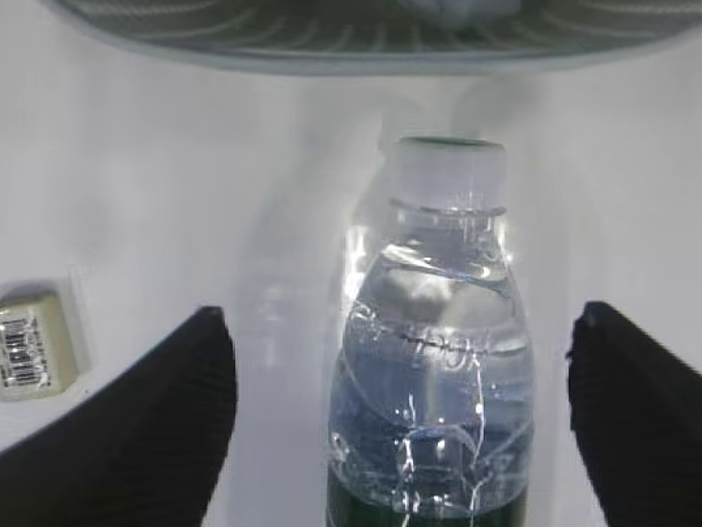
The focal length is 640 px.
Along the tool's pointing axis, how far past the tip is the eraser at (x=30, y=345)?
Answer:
7.1 centimetres
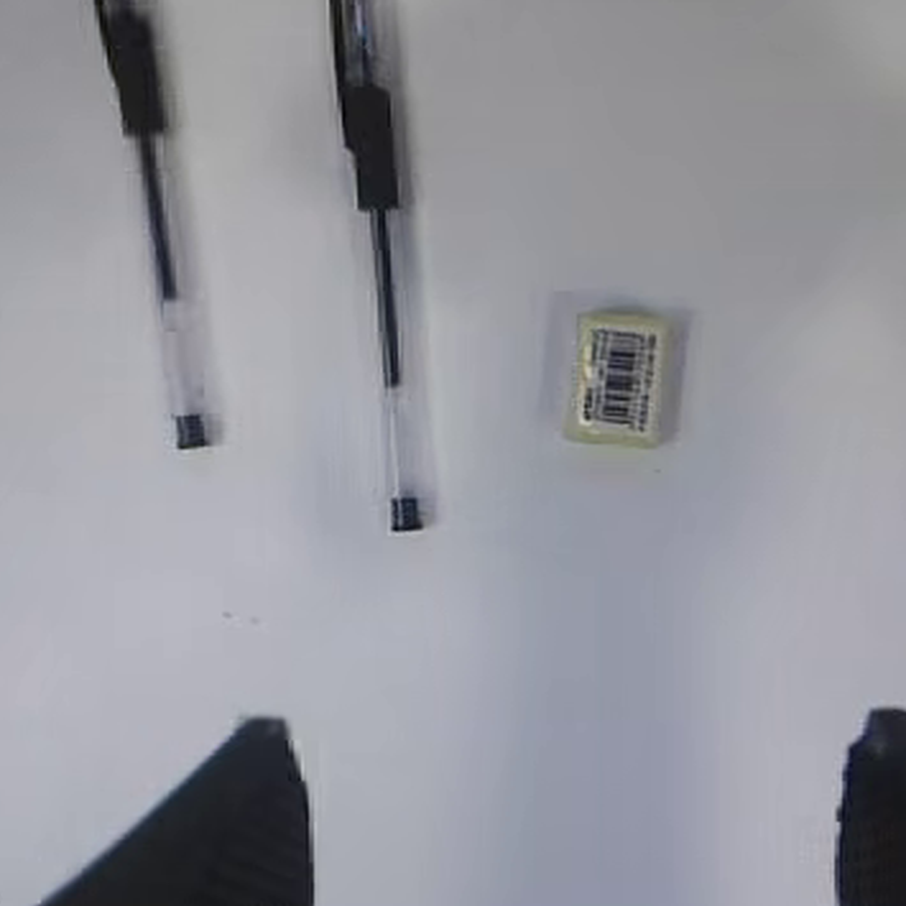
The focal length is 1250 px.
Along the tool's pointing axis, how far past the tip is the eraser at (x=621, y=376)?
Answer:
18.8 centimetres
